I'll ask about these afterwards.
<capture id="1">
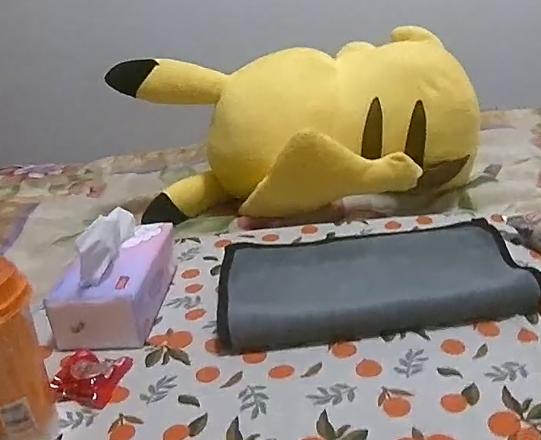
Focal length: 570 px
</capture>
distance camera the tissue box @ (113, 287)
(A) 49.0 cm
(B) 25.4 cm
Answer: (A)
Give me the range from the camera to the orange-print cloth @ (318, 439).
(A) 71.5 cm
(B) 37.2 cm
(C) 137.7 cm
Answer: (B)
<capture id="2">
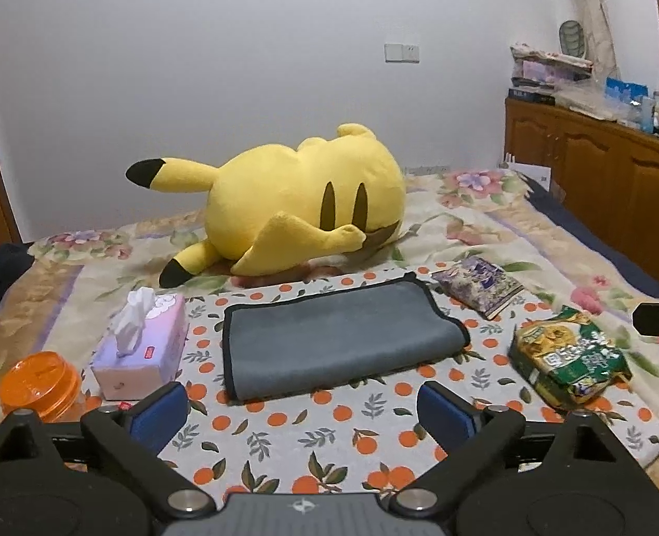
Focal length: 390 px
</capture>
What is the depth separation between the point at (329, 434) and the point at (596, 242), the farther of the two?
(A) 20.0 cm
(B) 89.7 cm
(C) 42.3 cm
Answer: (C)
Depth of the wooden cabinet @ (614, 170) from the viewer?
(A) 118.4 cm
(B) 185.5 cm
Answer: (A)
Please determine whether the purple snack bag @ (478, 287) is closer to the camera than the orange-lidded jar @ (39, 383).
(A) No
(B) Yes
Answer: (A)
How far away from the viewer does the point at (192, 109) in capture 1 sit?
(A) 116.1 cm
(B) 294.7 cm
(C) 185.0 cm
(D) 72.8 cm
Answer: (C)
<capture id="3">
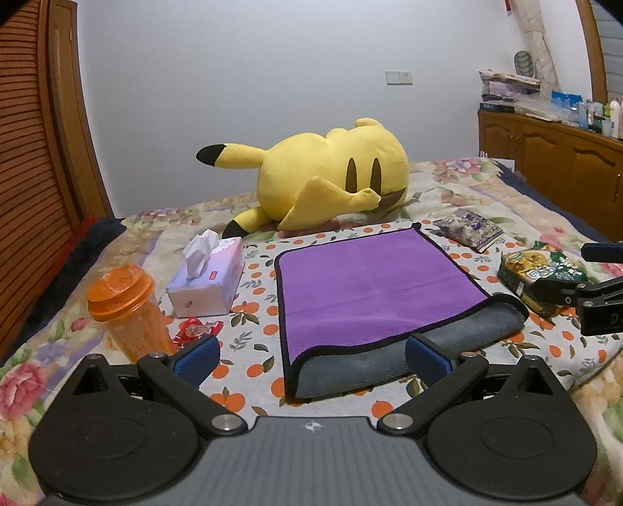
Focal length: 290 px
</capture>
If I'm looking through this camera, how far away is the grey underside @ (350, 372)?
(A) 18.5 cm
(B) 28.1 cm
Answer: (B)
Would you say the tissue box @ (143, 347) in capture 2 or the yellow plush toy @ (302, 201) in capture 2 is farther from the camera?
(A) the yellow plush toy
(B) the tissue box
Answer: (A)
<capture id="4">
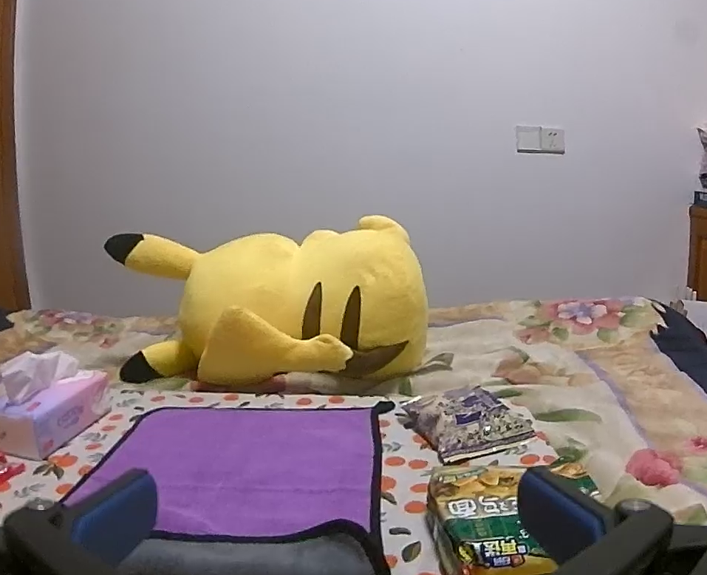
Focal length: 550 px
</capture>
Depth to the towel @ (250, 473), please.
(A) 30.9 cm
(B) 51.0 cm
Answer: (B)
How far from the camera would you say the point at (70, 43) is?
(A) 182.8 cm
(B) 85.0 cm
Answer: (A)
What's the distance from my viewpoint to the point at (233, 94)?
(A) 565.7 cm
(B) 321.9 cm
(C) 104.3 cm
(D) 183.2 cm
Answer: (D)
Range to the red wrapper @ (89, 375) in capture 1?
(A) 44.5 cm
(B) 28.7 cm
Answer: (A)
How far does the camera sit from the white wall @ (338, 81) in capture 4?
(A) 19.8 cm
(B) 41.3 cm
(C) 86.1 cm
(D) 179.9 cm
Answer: (D)
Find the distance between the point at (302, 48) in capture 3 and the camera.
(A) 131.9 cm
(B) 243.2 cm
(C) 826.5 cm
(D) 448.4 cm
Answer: (A)
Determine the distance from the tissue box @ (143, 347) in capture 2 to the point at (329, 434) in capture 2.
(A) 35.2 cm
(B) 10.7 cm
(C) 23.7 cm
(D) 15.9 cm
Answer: (C)
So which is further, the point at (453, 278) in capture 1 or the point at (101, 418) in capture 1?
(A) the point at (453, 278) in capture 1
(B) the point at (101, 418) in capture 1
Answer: (A)
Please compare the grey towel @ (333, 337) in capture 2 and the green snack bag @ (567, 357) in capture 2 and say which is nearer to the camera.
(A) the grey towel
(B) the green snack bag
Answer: (B)
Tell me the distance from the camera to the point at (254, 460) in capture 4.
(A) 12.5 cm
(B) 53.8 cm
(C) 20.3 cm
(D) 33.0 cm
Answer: (B)
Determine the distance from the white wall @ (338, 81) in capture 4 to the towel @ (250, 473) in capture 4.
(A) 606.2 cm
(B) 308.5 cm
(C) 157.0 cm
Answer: (C)
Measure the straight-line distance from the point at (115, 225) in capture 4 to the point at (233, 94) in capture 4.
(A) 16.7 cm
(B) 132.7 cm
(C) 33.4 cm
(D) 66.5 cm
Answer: (D)
